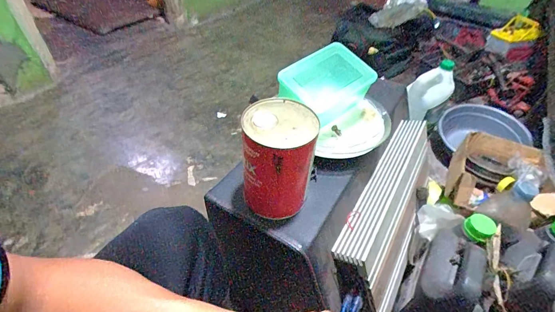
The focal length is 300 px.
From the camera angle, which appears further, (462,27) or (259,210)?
(462,27)

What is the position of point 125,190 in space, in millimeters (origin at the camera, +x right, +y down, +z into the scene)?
(-491, 113, 981)

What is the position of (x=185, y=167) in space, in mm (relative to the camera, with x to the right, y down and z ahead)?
(-316, 41, 1045)

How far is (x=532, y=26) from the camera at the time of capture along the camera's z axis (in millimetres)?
1398

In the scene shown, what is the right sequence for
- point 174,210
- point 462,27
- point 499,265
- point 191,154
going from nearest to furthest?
point 174,210 < point 499,265 < point 191,154 < point 462,27

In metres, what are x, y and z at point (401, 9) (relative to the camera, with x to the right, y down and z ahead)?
(0.588, -0.696, 1.436)

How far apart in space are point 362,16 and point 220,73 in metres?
0.68

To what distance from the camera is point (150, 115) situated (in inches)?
50.49

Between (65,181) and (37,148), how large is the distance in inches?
7.68

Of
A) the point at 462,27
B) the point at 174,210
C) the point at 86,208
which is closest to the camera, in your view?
the point at 174,210

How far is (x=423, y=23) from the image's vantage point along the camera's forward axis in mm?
1475

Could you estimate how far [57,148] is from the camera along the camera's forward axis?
42.01 inches

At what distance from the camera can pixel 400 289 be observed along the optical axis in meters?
0.63

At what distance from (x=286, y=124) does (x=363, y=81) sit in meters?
0.22

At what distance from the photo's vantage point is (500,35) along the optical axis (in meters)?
1.37

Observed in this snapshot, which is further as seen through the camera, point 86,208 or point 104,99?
point 104,99

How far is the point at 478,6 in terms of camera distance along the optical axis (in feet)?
5.75

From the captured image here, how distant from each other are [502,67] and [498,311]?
4.040 ft

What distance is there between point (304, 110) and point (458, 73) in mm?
1308

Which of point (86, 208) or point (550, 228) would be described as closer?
point (550, 228)

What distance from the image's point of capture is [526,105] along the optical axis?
47.96 inches

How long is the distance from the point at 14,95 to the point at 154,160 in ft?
2.47

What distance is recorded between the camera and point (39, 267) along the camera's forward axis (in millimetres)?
294
